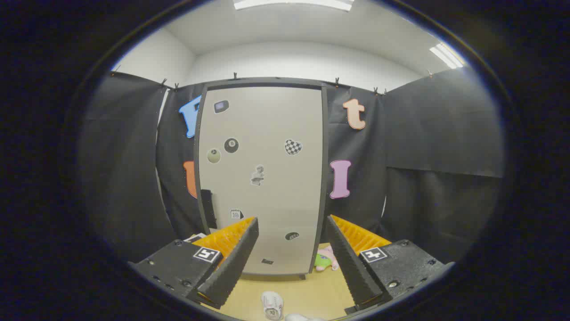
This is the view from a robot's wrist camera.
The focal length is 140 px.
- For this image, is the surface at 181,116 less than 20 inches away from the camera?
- no
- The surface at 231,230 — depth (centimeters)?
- Approximately 11.2 centimeters.
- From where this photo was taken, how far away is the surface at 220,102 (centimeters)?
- Close to 35.1 centimeters.
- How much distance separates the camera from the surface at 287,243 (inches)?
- Depth: 15.5 inches.
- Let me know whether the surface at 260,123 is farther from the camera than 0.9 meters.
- no
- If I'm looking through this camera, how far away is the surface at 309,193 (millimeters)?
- The depth is 386 millimeters.
